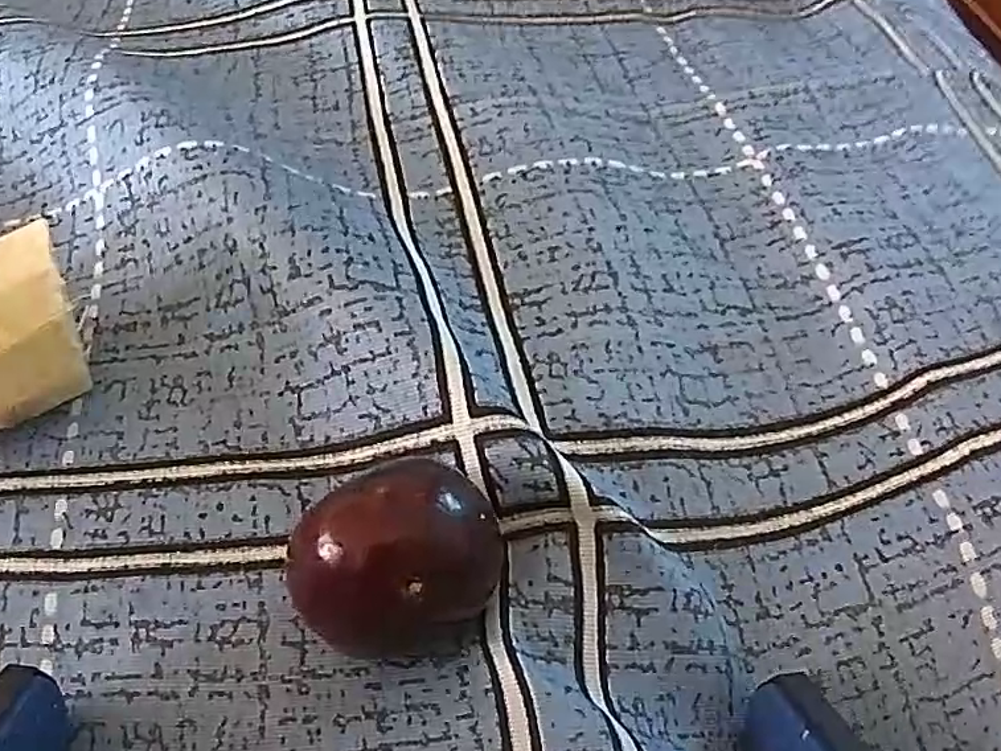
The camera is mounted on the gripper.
The width across the small dark fruit at <401, 557> works out to three centimetres.
The small dark fruit at <401, 557> sits ten centimetres from the camera.
